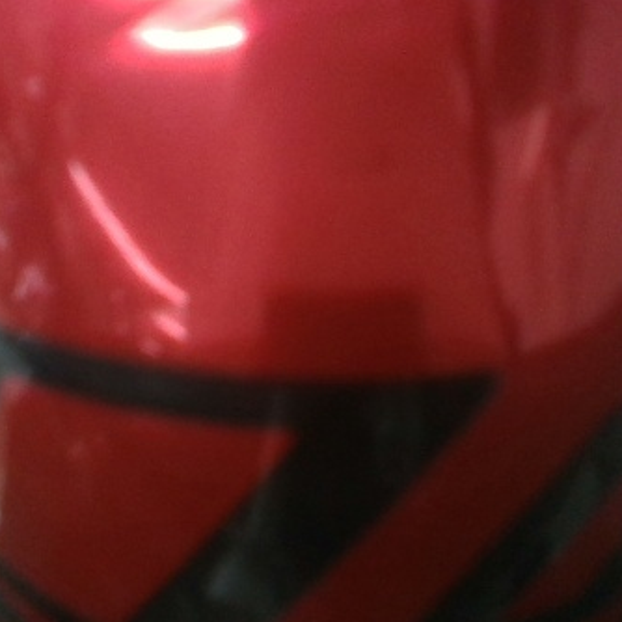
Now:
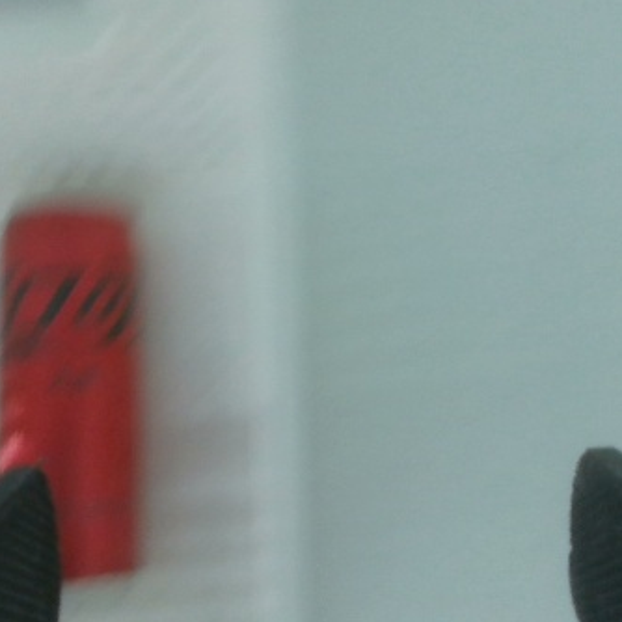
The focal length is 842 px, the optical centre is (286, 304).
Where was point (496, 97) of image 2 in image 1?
out of view
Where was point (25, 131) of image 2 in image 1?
out of view
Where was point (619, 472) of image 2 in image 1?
on the gripper
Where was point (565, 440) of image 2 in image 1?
out of view
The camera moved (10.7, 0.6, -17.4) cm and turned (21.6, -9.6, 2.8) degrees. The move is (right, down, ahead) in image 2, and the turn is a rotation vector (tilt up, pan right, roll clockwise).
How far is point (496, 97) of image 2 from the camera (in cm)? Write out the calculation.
In image 1: out of view, so can't triangulate
Estimated depth ≈ 39.4 cm
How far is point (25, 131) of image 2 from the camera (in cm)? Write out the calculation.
In image 1: out of view, so can't triangulate
Estimated depth ≈ 36.3 cm
